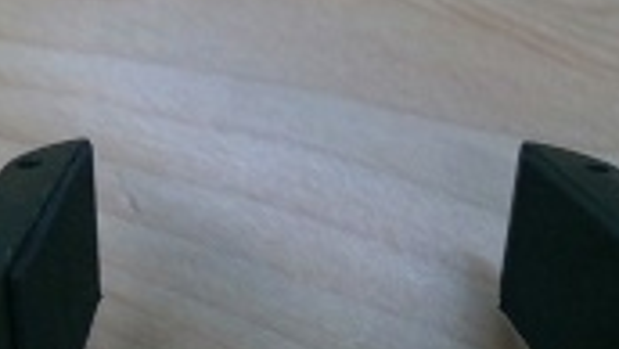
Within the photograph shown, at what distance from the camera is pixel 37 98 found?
0.423 ft

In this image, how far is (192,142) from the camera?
125 millimetres

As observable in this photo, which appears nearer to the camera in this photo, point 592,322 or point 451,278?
point 592,322

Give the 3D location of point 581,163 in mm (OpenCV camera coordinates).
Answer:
(30, -1, 90)

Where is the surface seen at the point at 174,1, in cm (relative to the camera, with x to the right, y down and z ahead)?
(-2.4, -3.1, 13.8)

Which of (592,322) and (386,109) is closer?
(592,322)

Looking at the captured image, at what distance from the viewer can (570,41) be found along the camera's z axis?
0.133 metres

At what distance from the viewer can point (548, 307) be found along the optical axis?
0.088 metres

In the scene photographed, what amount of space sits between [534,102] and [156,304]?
0.220 ft

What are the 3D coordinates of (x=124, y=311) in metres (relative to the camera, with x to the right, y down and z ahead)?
(-0.027, 0.020, 0.112)

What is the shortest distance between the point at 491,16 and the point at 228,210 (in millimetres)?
56

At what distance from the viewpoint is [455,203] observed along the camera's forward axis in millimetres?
120

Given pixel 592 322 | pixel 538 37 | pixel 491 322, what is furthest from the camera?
pixel 538 37

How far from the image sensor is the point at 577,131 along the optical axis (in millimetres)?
125

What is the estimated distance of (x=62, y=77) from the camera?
0.429 feet

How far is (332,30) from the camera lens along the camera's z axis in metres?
0.135

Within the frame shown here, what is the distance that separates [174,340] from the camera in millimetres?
110

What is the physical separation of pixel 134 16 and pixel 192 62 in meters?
0.015

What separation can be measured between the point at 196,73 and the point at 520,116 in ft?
0.174

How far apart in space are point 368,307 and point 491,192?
26 mm

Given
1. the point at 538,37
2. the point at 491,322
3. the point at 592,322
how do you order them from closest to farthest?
the point at 592,322, the point at 491,322, the point at 538,37

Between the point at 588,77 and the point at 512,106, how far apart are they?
0.014 meters

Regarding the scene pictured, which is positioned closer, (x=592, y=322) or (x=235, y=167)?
(x=592, y=322)
